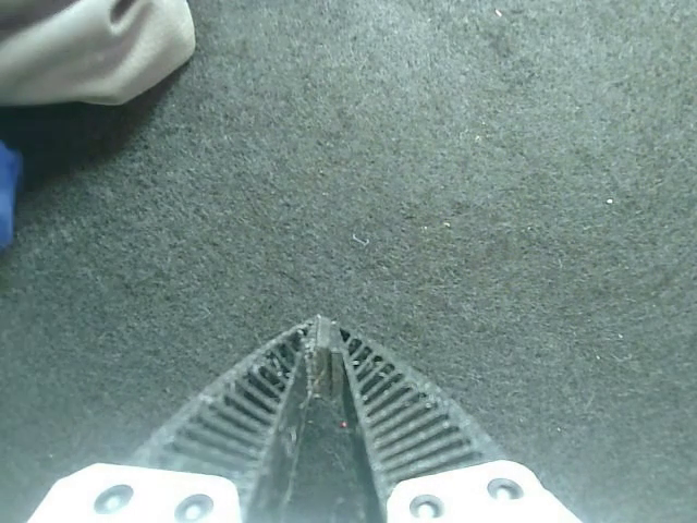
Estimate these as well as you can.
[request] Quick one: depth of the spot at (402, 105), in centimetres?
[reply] 15.0 centimetres.
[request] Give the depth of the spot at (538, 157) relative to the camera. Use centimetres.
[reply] 14.8 centimetres.
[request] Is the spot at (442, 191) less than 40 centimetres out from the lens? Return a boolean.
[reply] True
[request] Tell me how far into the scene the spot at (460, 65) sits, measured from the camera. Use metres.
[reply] 0.152 metres.
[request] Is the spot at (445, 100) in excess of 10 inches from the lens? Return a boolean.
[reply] False
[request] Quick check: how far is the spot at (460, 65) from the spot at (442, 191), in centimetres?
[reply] 3.9 centimetres.
